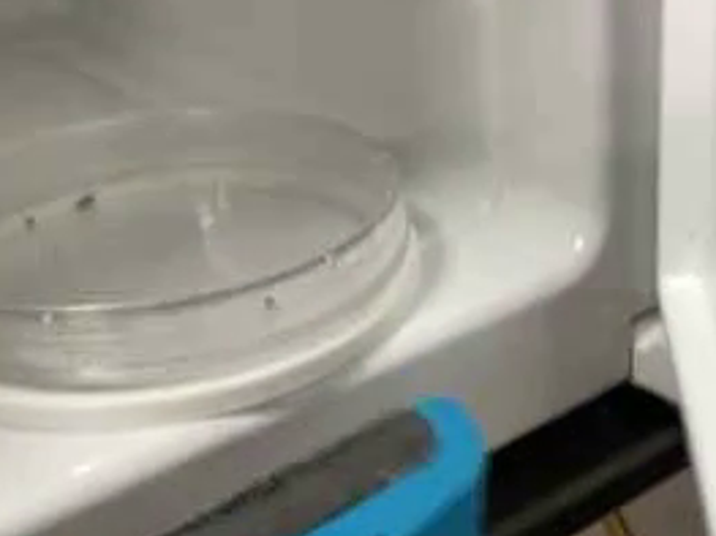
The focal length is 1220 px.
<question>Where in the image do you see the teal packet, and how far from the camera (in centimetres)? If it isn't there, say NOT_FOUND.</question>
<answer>NOT_FOUND</answer>
<question>At what distance from the camera does the dish at <153, 254> appear? If it isn't there, say NOT_FOUND.</question>
<answer>24.5 centimetres</answer>
